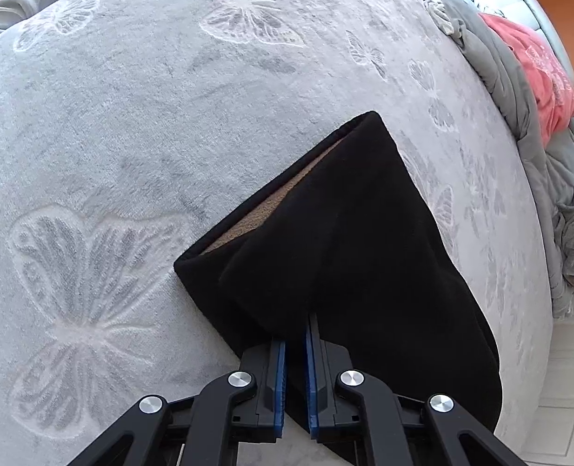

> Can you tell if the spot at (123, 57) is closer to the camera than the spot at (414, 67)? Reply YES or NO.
YES.
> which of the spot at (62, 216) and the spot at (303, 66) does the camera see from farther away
The spot at (303, 66).
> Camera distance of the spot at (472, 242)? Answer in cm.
Around 33.6 centimetres.
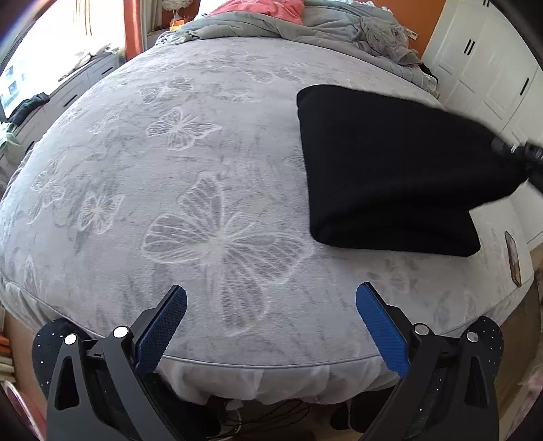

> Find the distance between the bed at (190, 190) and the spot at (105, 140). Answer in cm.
Around 20.5 centimetres.
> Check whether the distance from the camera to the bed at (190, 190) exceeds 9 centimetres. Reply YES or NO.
YES.
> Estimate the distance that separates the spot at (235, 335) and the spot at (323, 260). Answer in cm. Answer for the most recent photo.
Around 10.7 centimetres.
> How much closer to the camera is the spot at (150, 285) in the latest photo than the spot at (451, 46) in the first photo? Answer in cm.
35.3 centimetres.
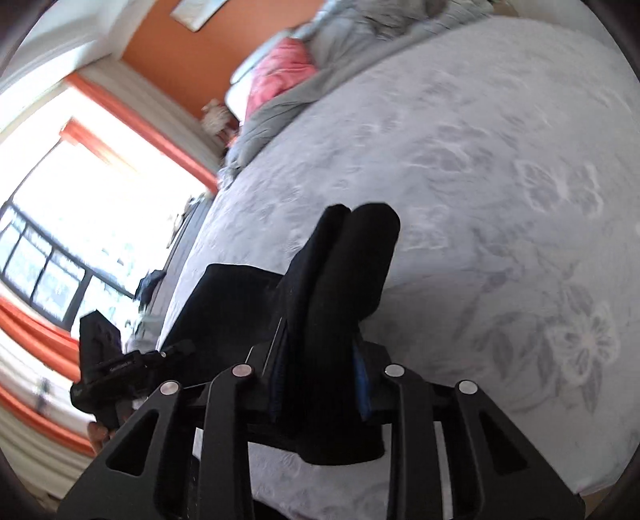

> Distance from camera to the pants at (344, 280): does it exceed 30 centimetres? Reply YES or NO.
NO.
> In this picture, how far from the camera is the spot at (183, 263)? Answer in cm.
Around 169.3 centimetres.
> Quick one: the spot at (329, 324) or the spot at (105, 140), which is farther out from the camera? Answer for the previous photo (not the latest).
The spot at (105, 140).
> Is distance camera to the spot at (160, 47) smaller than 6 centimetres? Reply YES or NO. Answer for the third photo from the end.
NO.
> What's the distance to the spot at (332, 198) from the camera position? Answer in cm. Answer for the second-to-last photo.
Around 18.4 centimetres.
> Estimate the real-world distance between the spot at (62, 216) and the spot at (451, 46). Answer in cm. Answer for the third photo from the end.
Around 79.0 centimetres.
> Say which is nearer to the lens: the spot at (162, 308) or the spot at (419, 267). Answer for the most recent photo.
The spot at (419, 267).
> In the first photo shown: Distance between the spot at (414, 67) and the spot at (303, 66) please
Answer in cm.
Around 23.2 centimetres.
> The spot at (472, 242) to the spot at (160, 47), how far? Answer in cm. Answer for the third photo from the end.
Around 40.8 centimetres.
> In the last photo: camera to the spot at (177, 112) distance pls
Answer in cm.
Around 181.0 centimetres.
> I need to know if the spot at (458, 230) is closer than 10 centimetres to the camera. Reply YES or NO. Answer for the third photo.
NO.
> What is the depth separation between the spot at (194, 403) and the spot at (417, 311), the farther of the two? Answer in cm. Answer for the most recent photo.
Around 15.2 centimetres.
